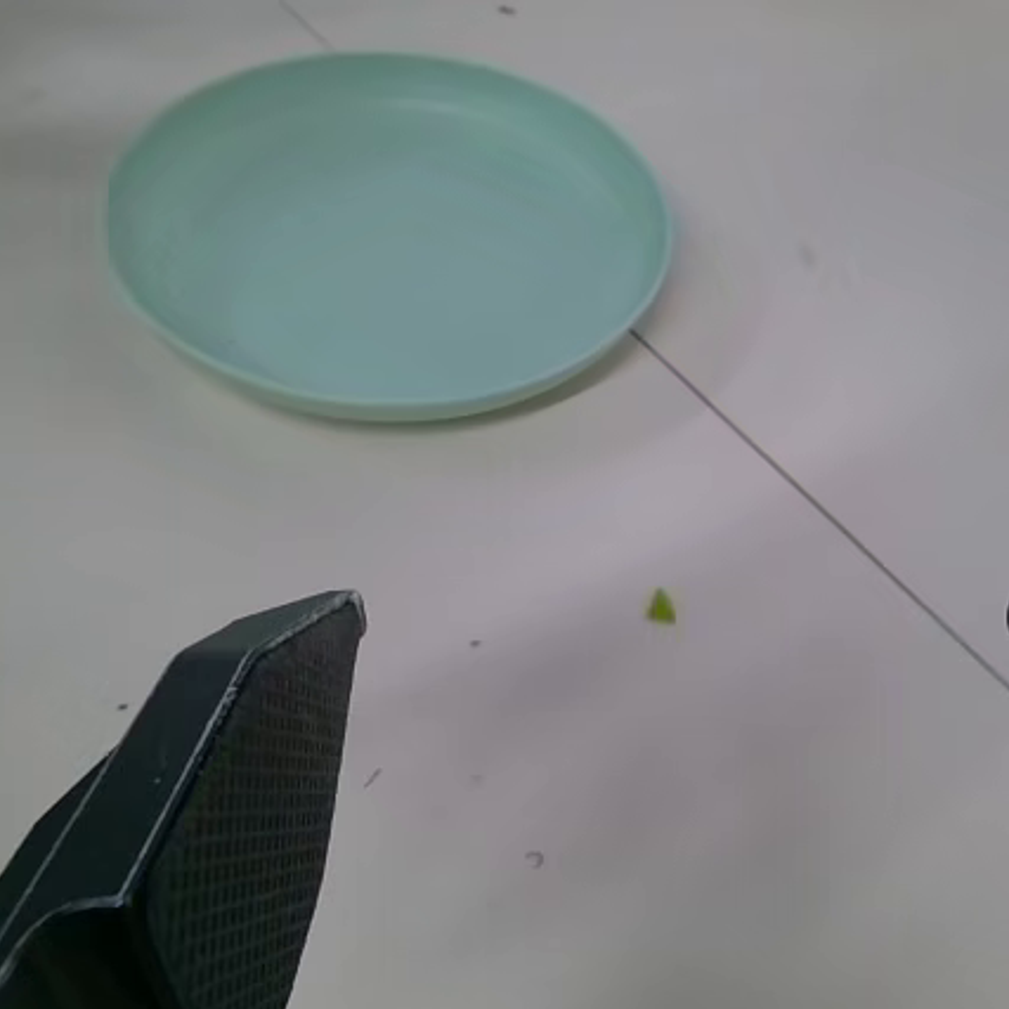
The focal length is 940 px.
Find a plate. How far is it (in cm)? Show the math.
Position in the image: (383, 225)
Opposite edges: (107, 237), (669, 237)
Size in the image = 669 − 107 = 562 px
Actual size ≈ 20.3 cm
Depth = focal length × actual size ÷ size in the image = 940 × 20.3 ÷ 562 = 34.0 cm
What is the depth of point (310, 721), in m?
0.085
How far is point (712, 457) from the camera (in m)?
0.319
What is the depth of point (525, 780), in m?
0.241
